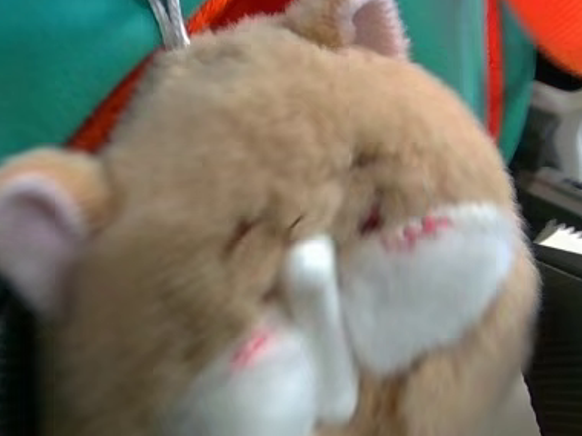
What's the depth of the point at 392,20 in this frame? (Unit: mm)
78 mm.
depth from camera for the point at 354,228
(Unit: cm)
Depth: 7.2 cm.
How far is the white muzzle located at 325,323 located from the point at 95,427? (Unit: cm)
About 2.8 cm, straight-line.
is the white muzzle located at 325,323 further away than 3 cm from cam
Yes.
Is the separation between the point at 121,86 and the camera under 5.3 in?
Yes.
